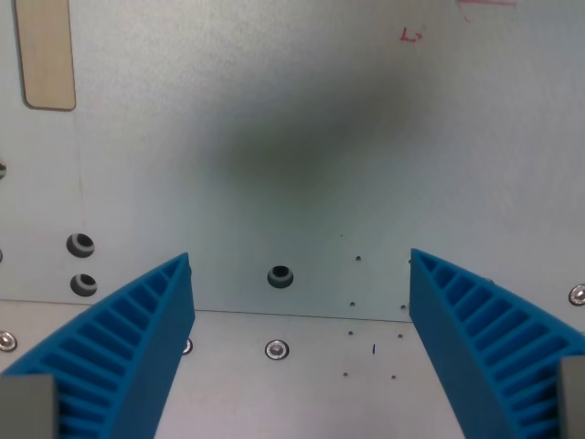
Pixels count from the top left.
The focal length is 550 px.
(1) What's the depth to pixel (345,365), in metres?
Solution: 0.428 m.
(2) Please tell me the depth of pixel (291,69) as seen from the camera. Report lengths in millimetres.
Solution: 332 mm.
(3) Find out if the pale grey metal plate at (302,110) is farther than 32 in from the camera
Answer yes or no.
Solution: No.
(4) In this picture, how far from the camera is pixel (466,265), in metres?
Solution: 0.393 m.
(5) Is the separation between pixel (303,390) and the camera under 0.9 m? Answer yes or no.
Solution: Yes.
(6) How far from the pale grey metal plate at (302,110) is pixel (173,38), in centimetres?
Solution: 8.6 cm.
